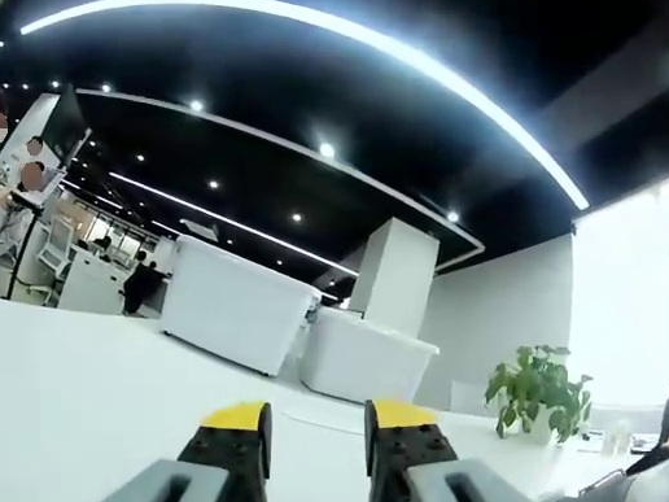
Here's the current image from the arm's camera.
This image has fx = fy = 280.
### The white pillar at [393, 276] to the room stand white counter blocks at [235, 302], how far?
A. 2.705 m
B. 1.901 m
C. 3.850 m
A

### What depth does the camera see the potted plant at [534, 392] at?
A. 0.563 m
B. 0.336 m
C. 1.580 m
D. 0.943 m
A

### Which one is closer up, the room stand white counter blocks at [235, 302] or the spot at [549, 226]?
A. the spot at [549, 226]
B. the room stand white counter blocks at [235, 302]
B

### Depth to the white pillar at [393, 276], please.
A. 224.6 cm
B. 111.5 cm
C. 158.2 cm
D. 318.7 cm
D

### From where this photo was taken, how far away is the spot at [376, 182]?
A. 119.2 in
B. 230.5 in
A

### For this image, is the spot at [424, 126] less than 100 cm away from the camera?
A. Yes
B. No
B

